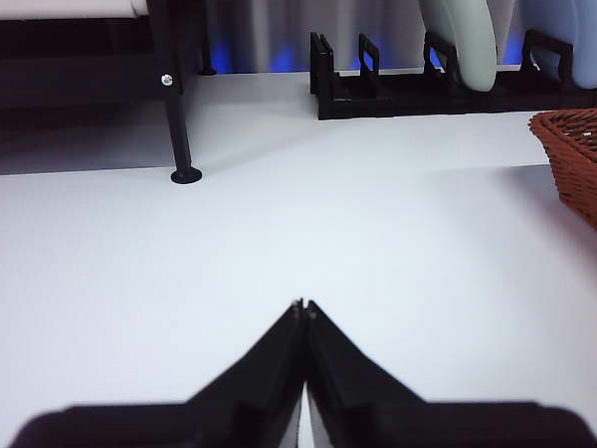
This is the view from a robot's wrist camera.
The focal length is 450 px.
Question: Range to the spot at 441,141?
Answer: 497 mm

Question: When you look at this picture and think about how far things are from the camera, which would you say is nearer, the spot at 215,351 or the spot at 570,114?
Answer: the spot at 215,351

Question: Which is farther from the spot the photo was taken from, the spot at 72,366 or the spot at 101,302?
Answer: the spot at 101,302

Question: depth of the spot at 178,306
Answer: 285 mm

